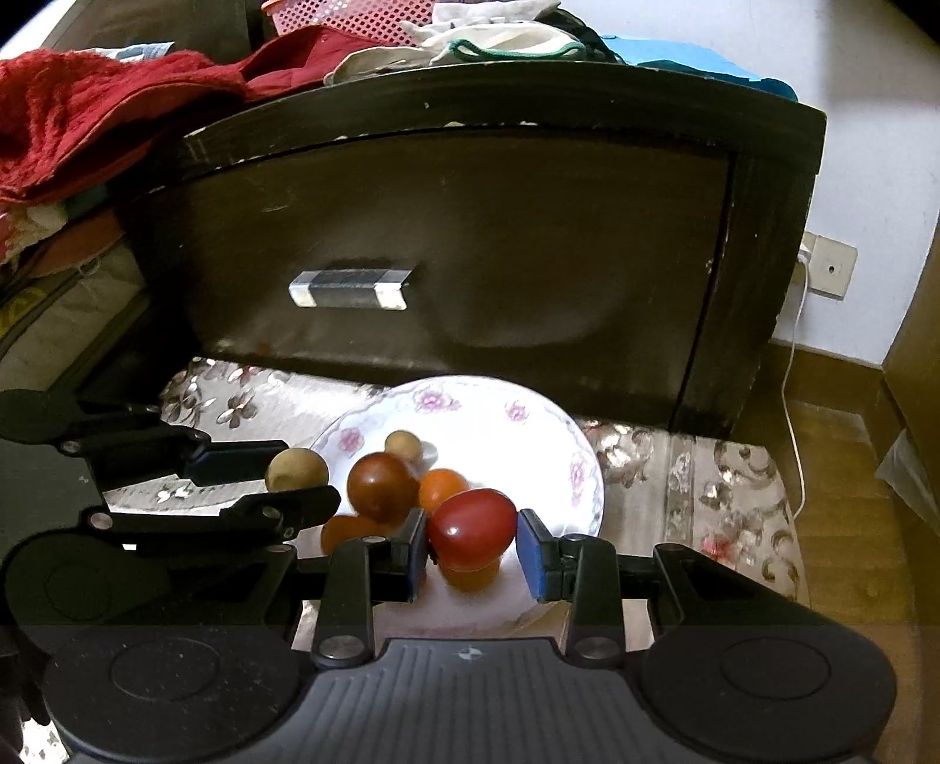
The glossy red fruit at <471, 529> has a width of 2.9 centimeters.
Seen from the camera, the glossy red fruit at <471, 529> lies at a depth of 13.0 centimeters.
